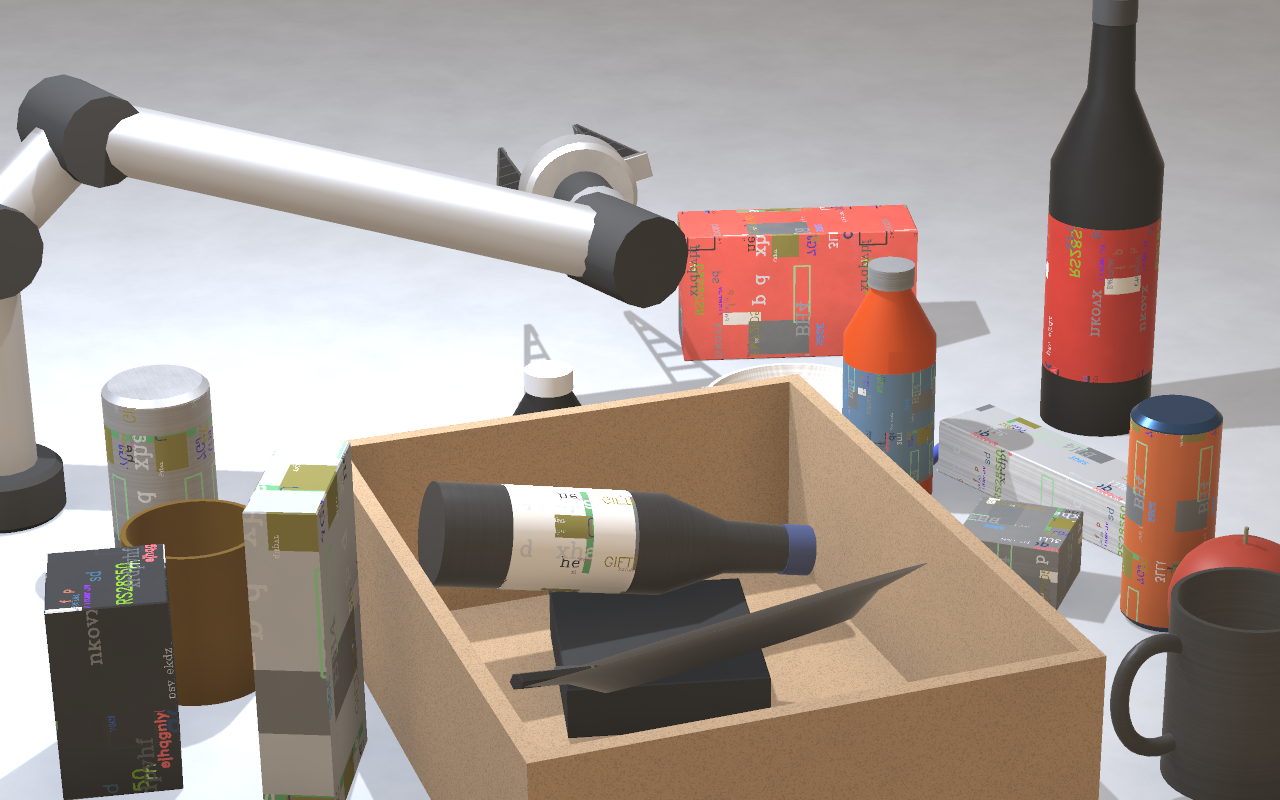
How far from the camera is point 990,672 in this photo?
4.592 feet

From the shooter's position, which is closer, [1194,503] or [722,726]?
[722,726]

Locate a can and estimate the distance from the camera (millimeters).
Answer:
(157, 439), 1739 millimeters

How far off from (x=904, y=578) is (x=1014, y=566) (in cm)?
12.5

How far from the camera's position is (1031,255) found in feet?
7.589

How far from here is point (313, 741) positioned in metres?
1.485

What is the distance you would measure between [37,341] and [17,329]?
347mm

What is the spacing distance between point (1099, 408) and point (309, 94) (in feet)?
3.508

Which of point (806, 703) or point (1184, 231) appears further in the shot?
point (1184, 231)

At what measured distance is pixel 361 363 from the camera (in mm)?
2114

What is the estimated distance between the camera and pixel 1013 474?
185.7cm

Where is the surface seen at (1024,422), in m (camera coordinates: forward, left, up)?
(1.898, -0.255, -0.015)

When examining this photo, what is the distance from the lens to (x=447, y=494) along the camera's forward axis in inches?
63.46

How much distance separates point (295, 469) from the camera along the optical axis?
4.873 feet

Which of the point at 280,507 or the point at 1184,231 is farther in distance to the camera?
the point at 1184,231

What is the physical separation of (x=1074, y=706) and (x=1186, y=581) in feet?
0.471

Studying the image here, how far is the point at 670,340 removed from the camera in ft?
7.051

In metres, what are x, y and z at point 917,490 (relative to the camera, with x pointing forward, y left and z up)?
(1.600, -0.155, -0.051)
